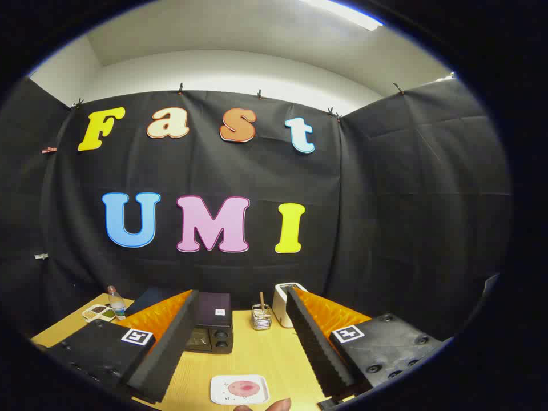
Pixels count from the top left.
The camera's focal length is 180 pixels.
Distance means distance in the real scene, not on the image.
distance from the spot at 387,224 to the spot at 111,102 - 181.6 centimeters
3D distance between the spot at 354,189 and the spot at 237,307 - 100.3 centimeters
Euclidean distance the spot at 100,213 to the spot at 381,191 - 148.4 centimeters
the spot at 237,307 depth value - 82.3 centimeters
closest between the spot at 100,213 and the spot at 354,189 - the spot at 100,213
camera depth of the spot at 387,224 - 85.6 centimeters
